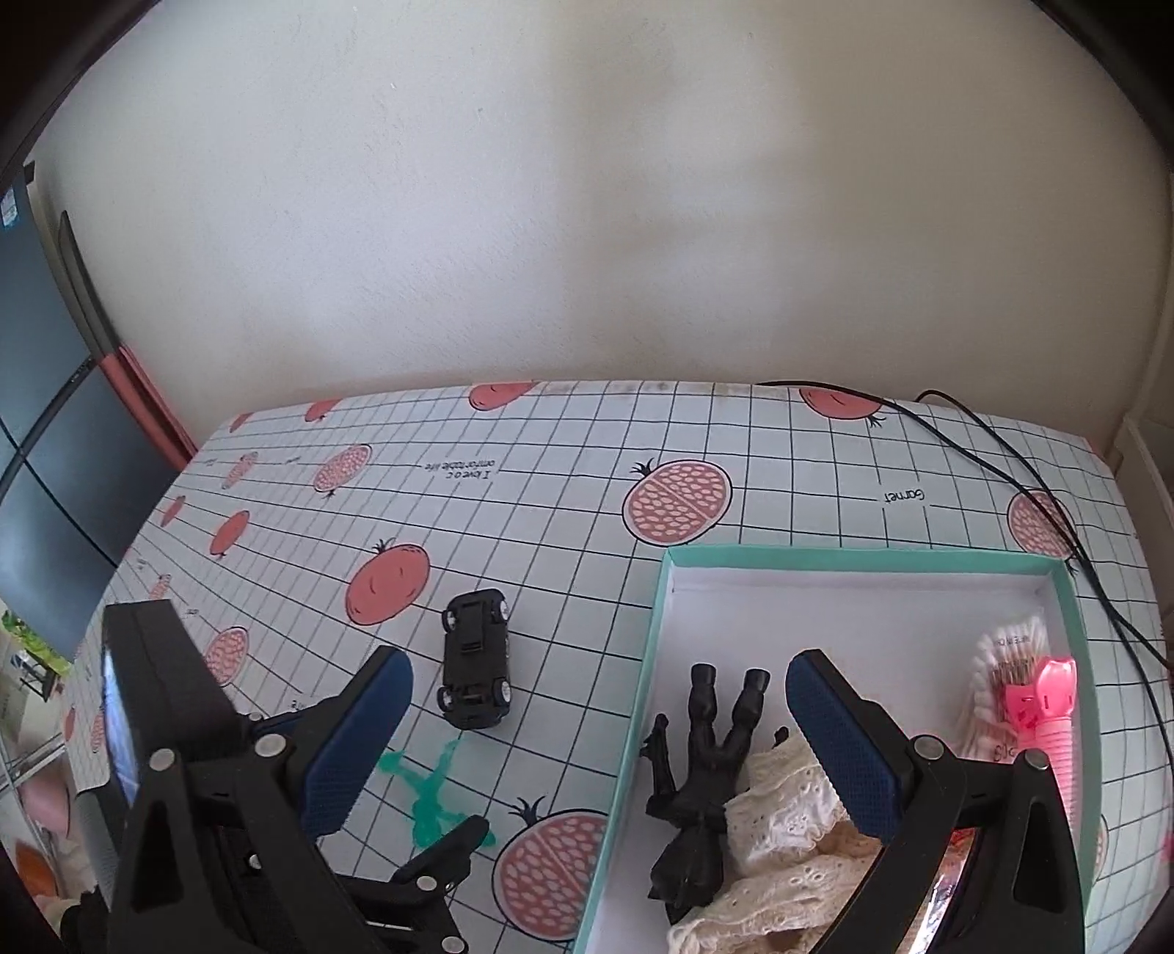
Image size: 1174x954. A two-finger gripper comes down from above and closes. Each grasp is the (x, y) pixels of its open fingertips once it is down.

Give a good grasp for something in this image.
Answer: [[440, 678], [541, 655]]

